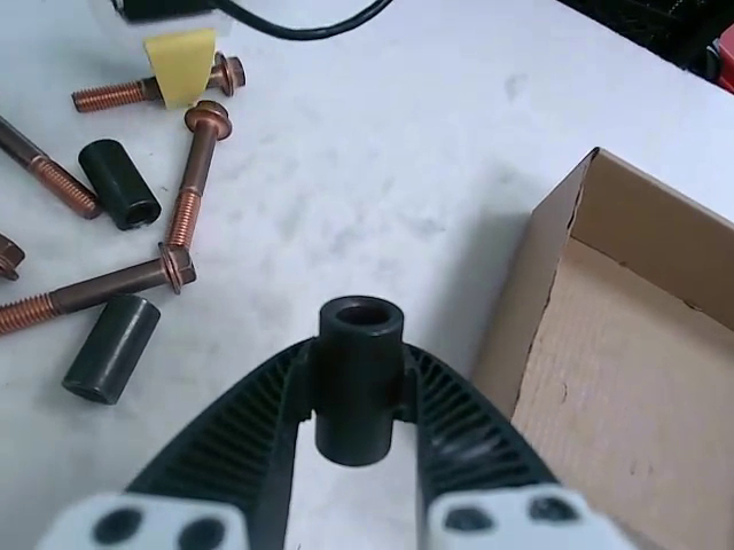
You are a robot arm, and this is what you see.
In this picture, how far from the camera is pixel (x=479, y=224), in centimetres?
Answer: From the lens, pixel (x=479, y=224) is about 25.7 cm away.
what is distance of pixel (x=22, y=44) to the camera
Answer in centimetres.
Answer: Pixel (x=22, y=44) appears at a camera distance of 23.7 cm.
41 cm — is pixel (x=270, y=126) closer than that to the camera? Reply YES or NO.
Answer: YES
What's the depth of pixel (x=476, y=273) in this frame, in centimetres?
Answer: Looking through the camera, pixel (x=476, y=273) is about 24.2 cm away.
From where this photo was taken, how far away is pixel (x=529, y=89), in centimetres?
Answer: As far as I can tell, pixel (x=529, y=89) is 32.5 cm from the camera.
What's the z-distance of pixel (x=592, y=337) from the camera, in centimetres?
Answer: The distance from the camera to pixel (x=592, y=337) is 24.0 cm.
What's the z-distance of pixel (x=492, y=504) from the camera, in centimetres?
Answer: The estimated depth of pixel (x=492, y=504) from the camera is 7.7 cm.
